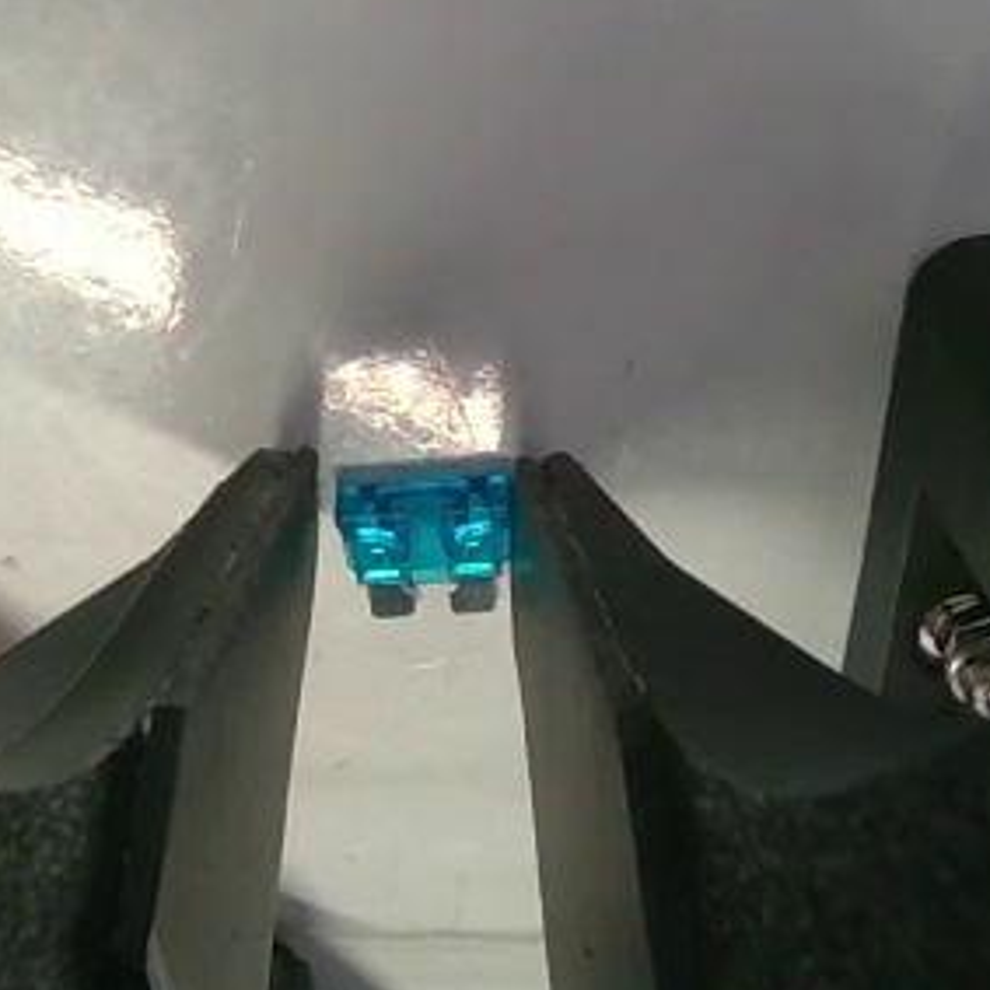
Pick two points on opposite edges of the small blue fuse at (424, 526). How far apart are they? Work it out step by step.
True size ≈ 1.4 cm
Edge pixels: (422, 459), (427, 585)
Size in the image = √((427 - 422)² + (585 - 459)²) = 126 px
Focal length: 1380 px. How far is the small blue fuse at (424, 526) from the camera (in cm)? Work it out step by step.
Distance from the camera = focal length · true size / size in the image = 1380 · 1.4 / 126 = 15.3 cm
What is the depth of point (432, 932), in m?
0.19
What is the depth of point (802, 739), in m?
0.07
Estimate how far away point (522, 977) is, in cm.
19.7
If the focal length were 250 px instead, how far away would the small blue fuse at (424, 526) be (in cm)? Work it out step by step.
Distance from the camera = focal length · true size / size in the image = 250 · 1.4 / 126 = 2.8 cm
